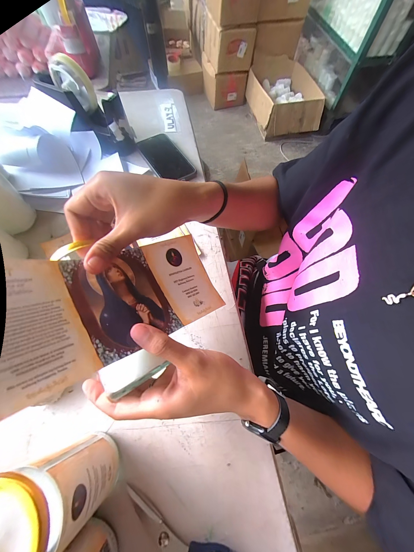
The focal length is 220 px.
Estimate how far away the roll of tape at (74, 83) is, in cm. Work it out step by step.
Edges: (48, 63), (98, 105)
Real span ≈ 12.4 cm
Span in pixels = √((98 − 48)² + (105 − 63)²) = 65 px
Depth = focal length × real span / span in pixels = 220 × 12.4 / 65 = 42.0 cm
